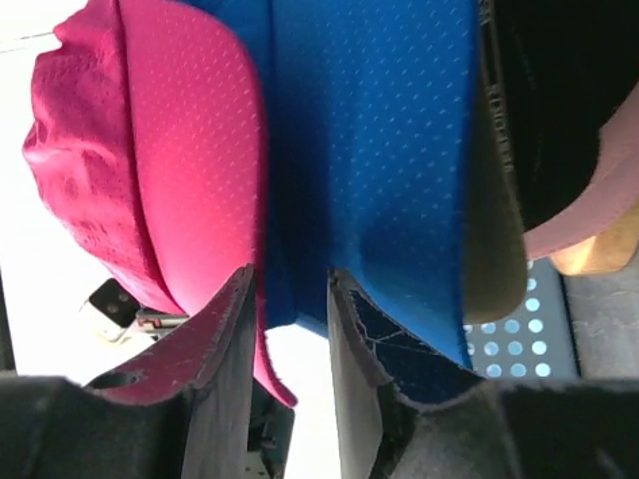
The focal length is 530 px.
Using depth, how far is the surface at (624, 231) from the surface at (239, 240)? Use a full sentence.
Answer:
Measured in 3D, the distance from the surface at (624, 231) to the surface at (239, 240) is 6.9 inches.
How far away does the surface at (624, 231) sit from the point where this was shot? Use a full sentence.
Answer:
The distance between the lens and the surface at (624, 231) is 9.3 inches.
What's the z-distance of the surface at (369, 343) from the camera? Use a full sentence.
Answer:
The distance from the camera to the surface at (369, 343) is 3.7 inches.
Depth to the surface at (239, 240), please. Use a full sentence.
Answer:
From the viewpoint of this photo, the surface at (239, 240) is 6.4 inches away.
Find how much deeper the surface at (103, 146) is than the surface at (308, 182) in this image. Use a full sentence.
Answer:
The additional distance from the camera to the surface at (103, 146), beyond the surface at (308, 182), is 1.2 inches.
